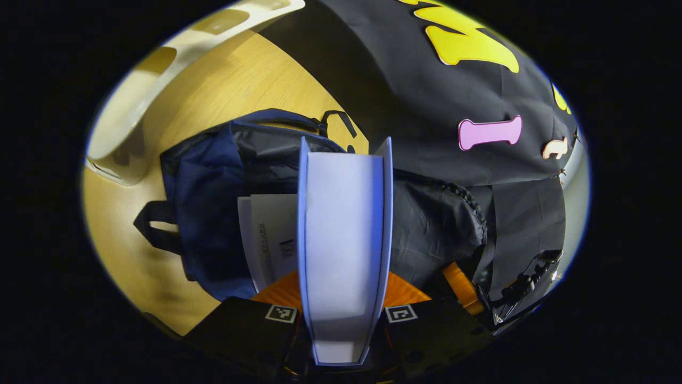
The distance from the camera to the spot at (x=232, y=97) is 18.7 cm.
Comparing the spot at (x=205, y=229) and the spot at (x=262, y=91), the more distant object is the spot at (x=262, y=91).
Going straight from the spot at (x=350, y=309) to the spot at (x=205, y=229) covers 17.4 cm.
